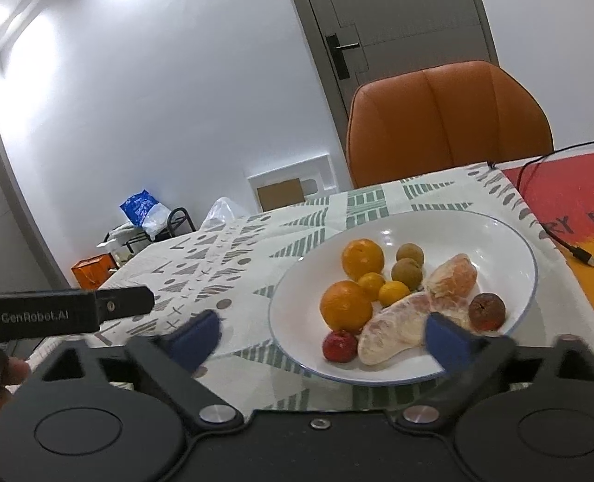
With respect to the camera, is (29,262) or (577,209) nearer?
(577,209)

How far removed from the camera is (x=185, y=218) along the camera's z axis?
2.012 meters

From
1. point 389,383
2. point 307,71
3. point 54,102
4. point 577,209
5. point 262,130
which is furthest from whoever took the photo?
point 54,102

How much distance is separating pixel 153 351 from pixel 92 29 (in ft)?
7.840

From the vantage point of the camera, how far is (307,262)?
1.058 feet

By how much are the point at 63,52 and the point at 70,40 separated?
0.346 feet

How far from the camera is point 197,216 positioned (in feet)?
6.719

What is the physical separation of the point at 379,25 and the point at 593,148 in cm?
130.8

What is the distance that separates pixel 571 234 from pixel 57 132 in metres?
2.750

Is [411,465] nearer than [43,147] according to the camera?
Yes

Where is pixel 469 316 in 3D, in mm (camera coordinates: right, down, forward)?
(112, 50, 203)

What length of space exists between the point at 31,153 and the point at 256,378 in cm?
292.6

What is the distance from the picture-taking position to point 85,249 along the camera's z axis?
2399mm

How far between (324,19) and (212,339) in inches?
66.51

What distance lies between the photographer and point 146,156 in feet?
6.350

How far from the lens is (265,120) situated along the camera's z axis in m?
1.708

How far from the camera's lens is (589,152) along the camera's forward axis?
0.387 m

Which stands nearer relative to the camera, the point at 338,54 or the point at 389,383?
the point at 389,383

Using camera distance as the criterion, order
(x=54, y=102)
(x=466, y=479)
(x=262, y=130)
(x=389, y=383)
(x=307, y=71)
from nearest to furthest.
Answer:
1. (x=466, y=479)
2. (x=389, y=383)
3. (x=307, y=71)
4. (x=262, y=130)
5. (x=54, y=102)

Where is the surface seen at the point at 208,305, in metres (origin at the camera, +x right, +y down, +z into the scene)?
(-0.098, 0.071, 0.370)

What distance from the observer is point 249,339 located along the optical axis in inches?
11.86

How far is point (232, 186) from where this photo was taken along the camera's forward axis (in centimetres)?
191.4

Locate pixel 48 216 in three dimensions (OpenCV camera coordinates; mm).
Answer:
(-2051, -185, 2309)
